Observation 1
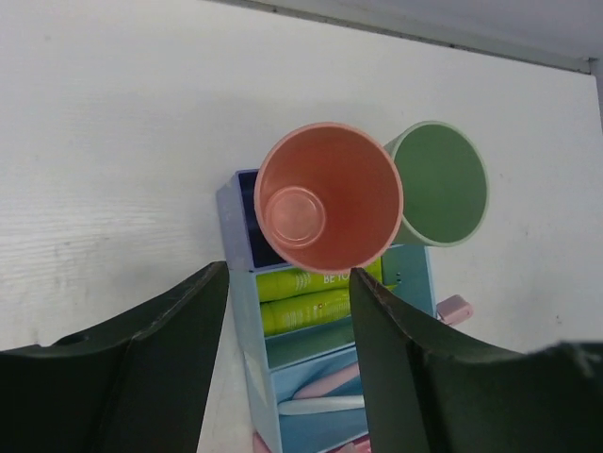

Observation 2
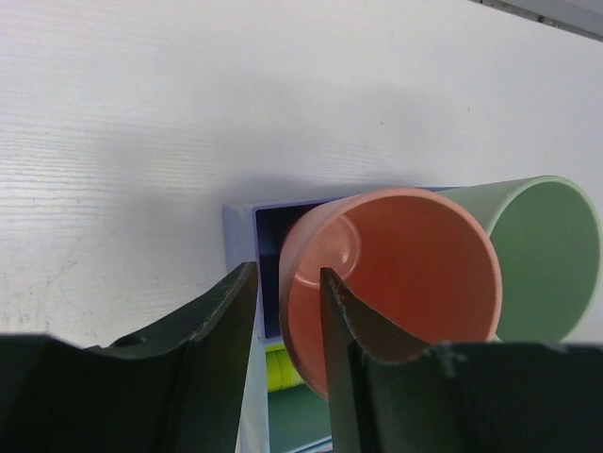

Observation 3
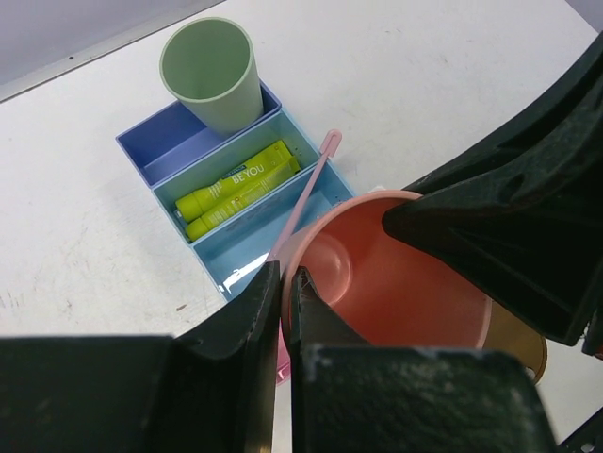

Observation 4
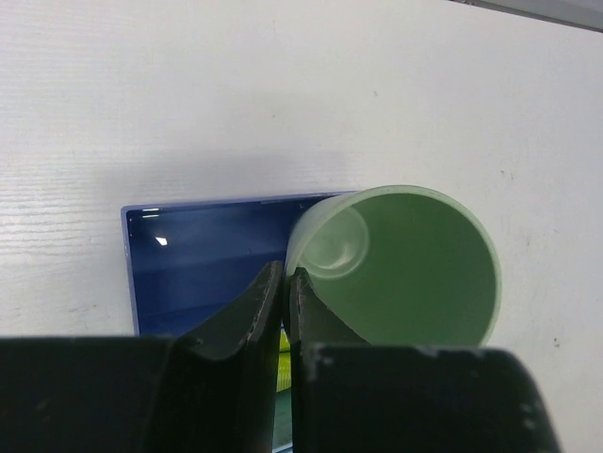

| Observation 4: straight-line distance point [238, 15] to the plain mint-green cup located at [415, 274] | 21.8 cm |
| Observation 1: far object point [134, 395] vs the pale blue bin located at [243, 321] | the pale blue bin located at [243, 321] |
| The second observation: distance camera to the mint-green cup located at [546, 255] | 20.1 cm |
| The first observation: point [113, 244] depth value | 29.3 cm |
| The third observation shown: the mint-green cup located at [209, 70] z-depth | 39.1 cm |
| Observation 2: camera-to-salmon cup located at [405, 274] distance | 19.4 cm |
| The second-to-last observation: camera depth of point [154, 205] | 44.6 cm |
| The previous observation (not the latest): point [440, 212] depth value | 12.9 cm |
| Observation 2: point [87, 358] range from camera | 3.8 cm |
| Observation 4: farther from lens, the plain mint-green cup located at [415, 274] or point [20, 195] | point [20, 195] |
